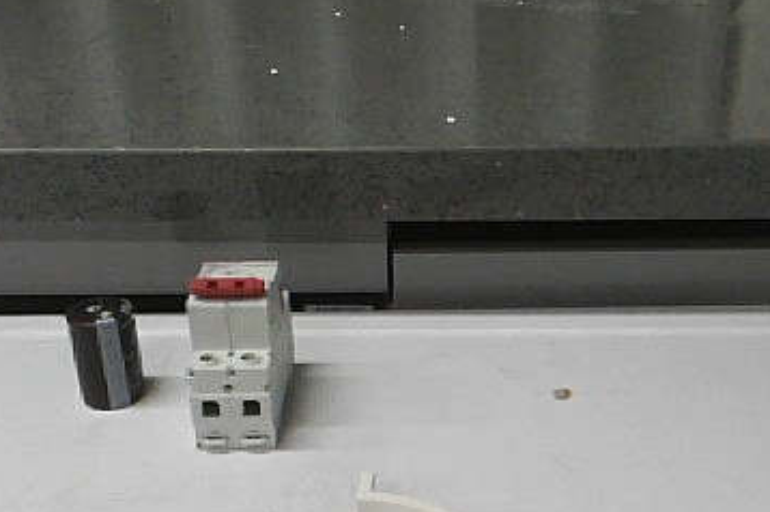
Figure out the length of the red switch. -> Around 83 millimetres.
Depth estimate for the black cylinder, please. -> Around 483 millimetres.
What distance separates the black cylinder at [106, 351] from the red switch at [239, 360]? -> Around 74 millimetres.
